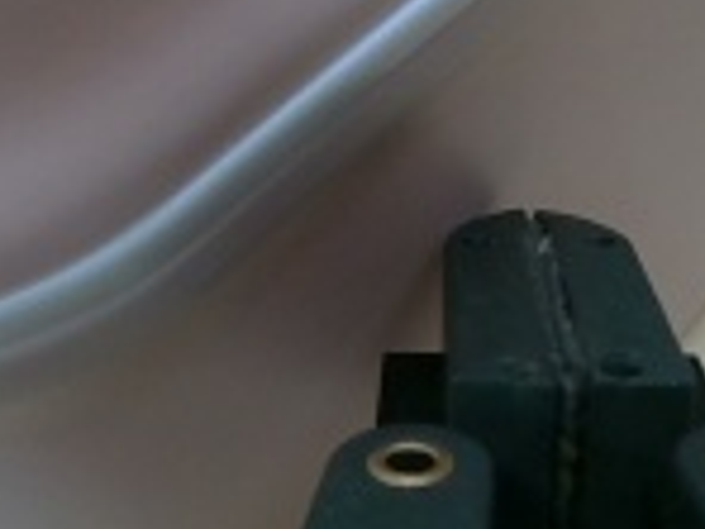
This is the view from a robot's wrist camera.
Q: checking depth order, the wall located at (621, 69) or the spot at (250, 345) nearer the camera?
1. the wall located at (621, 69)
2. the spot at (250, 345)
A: 2
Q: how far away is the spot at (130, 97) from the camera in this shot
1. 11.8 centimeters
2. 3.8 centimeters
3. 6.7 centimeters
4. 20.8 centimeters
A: 3
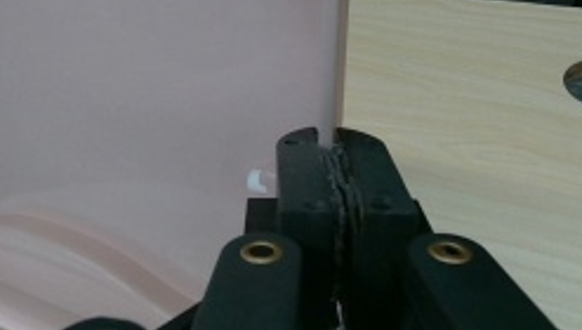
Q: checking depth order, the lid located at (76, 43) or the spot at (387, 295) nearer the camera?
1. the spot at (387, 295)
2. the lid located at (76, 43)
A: 1
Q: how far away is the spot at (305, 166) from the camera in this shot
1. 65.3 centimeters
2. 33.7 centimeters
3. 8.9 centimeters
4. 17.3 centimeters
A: 3
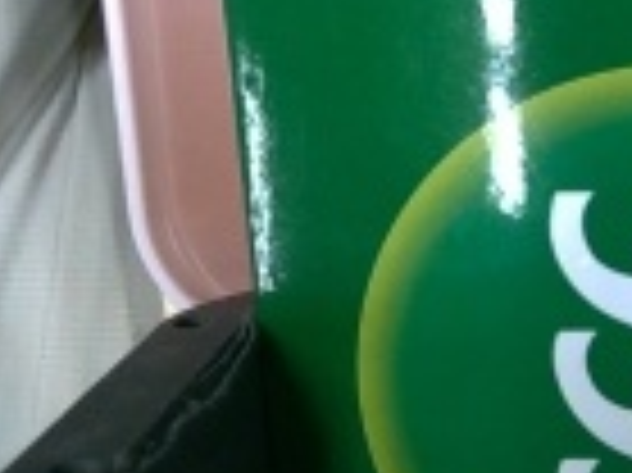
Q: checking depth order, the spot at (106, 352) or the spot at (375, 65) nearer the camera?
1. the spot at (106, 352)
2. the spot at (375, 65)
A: 2
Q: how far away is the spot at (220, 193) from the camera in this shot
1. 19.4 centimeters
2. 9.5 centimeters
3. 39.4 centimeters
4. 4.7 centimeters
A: 1
